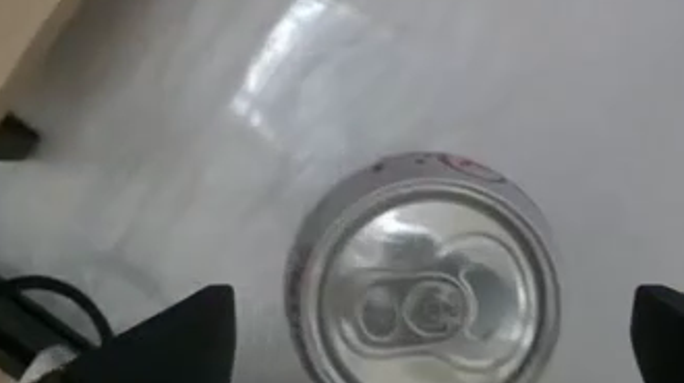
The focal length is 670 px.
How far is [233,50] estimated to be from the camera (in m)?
0.228

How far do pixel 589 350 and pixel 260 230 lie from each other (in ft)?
0.400

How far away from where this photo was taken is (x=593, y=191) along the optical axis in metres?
0.235

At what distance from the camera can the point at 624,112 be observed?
0.238 meters

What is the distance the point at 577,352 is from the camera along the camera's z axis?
0.757ft

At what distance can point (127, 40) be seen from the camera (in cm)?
22.6

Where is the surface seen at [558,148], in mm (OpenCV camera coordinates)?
(77, -15, 235)

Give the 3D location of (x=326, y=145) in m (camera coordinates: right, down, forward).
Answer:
(-0.005, -0.015, 0.229)

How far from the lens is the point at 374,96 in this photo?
231 mm

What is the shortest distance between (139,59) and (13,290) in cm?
9.0

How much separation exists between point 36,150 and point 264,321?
9.4 cm

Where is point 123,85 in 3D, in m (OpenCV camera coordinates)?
(-0.072, -0.035, 0.225)

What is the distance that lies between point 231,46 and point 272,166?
4.3cm

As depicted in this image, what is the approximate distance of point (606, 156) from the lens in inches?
9.29

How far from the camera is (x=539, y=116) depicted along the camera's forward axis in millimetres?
235

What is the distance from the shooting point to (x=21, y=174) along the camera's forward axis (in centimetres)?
22.5

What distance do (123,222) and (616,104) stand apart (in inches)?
6.93
